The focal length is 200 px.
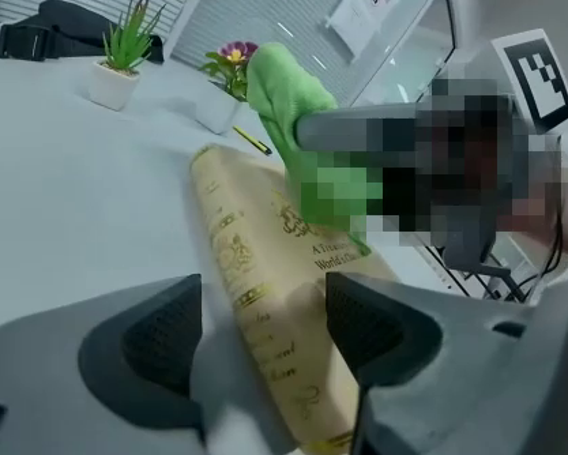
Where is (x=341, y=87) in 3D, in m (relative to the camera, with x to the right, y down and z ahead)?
(0.356, -0.794, 1.003)

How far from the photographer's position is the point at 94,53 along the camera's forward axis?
204 millimetres

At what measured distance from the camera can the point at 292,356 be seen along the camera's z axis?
0.303 ft

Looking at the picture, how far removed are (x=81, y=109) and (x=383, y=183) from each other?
0.278 metres

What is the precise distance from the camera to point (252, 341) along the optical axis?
0.341 ft

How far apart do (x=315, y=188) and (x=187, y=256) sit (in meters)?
0.096

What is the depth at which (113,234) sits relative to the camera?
0.101m

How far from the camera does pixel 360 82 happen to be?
1035 mm

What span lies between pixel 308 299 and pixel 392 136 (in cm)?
9.8

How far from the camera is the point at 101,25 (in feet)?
0.694

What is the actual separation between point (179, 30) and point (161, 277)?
2.556 ft

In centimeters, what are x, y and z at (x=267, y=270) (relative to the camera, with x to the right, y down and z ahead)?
(-0.8, 2.3, 11.1)

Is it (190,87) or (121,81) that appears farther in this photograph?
(190,87)

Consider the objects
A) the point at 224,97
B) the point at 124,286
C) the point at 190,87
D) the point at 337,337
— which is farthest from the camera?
the point at 190,87

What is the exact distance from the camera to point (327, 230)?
0.176 meters

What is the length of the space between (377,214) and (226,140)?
0.263 m

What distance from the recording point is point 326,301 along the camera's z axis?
0.373 feet

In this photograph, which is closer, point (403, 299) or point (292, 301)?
point (403, 299)

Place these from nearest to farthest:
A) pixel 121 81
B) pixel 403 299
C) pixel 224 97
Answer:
1. pixel 403 299
2. pixel 121 81
3. pixel 224 97

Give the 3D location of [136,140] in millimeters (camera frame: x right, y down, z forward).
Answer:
(-148, -81, 162)

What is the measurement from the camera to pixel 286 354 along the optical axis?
0.093 metres

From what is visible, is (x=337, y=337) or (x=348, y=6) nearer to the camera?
(x=337, y=337)

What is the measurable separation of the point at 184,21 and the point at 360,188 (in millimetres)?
783
